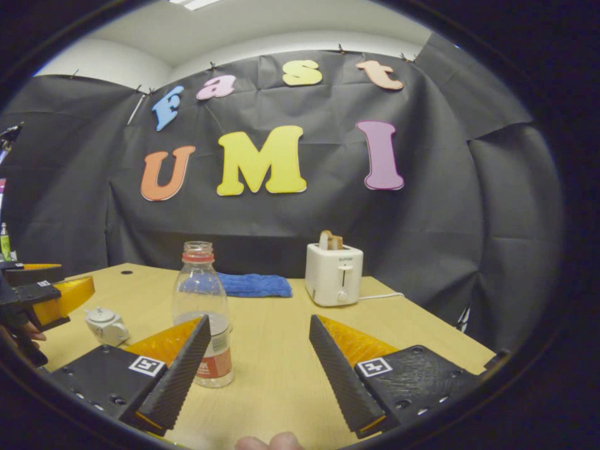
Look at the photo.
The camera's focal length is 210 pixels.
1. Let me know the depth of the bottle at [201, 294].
0.149 meters.
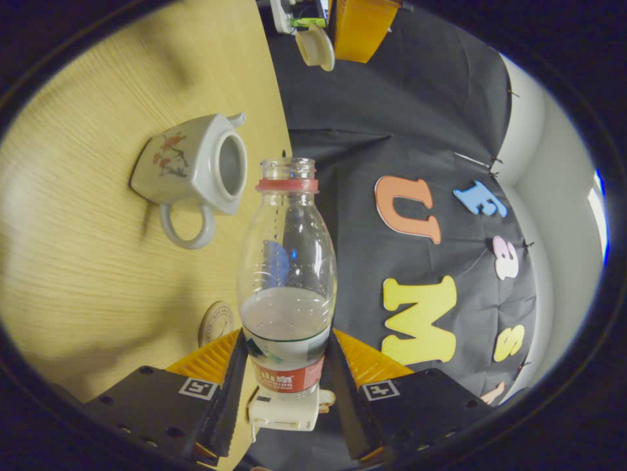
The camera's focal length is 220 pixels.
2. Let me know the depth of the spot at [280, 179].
0.097 meters.
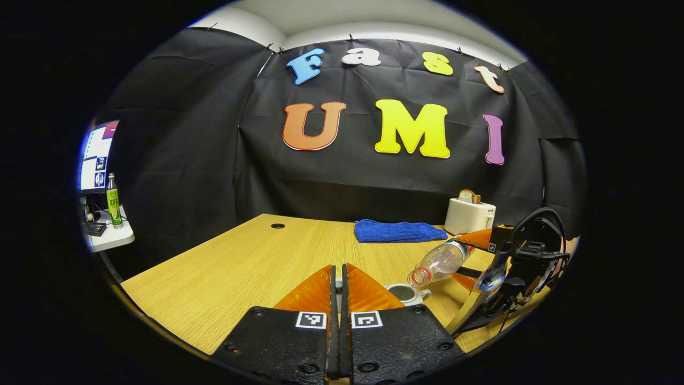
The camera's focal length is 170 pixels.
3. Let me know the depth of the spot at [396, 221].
0.659 meters.
